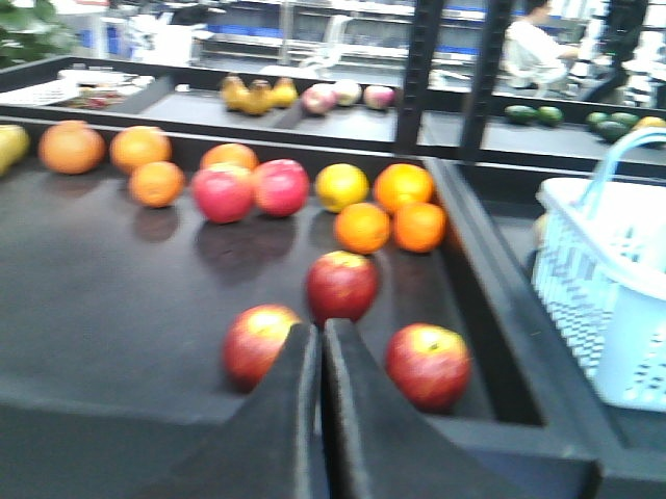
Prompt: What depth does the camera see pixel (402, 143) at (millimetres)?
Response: Close to 1020 mm.

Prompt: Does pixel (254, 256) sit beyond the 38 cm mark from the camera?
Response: yes

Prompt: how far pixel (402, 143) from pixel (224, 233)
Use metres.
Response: Straight line: 0.43 m.

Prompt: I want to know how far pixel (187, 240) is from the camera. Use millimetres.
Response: 749 mm or so.

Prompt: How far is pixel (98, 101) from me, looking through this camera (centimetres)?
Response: About 139 cm.

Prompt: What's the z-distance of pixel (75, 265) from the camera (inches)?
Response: I'd say 26 in.

